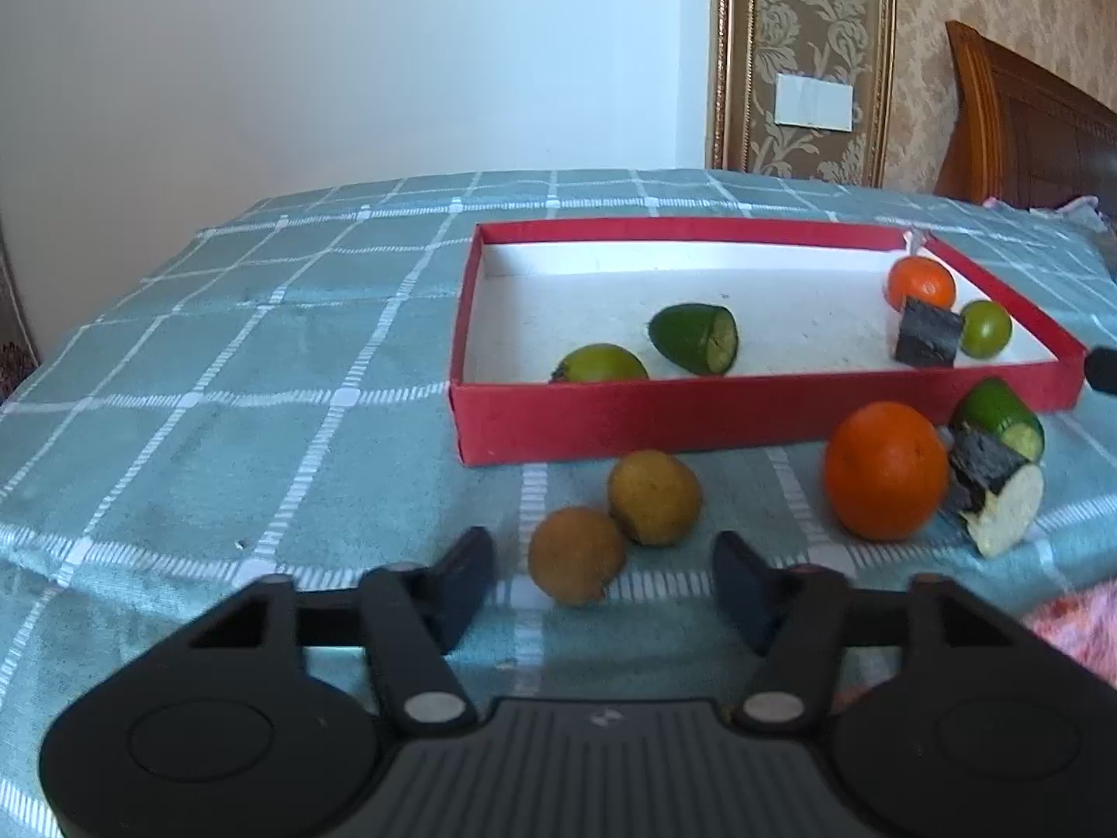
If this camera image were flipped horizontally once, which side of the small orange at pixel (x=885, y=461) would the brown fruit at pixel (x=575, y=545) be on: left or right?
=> Right.
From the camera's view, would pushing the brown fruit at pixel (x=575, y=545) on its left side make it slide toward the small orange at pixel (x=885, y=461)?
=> Yes.
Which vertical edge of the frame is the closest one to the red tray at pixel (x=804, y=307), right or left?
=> Right.
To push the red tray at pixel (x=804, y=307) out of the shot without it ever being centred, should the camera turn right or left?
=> Left.
